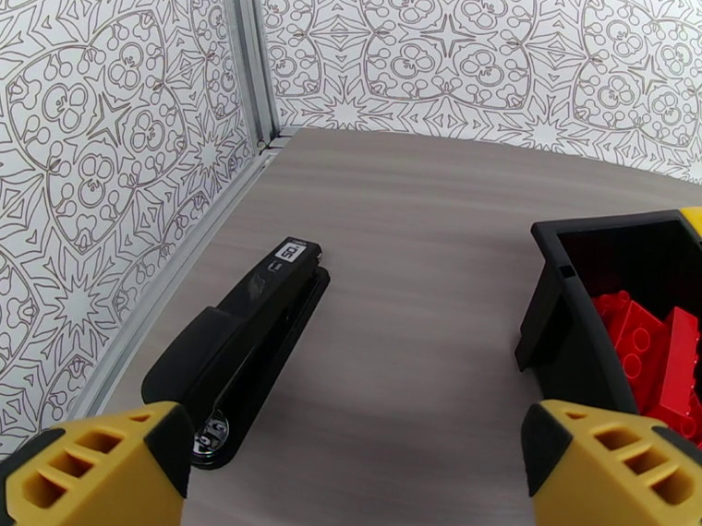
- Which way must you shift to be aligned with the black bin @ [559, 314]: left or right? Answer in a sentence.
- The black bin @ [559, 314] is positioned to the gripper's right.
- What distance along the pointing axis separates the jaws from the black bin @ [559, 314]? (in cm) Answer in a sentence.
- Projected onto the approach axis, the distance from the fingertips to the black bin @ [559, 314] comes to 7.0 centimetres.
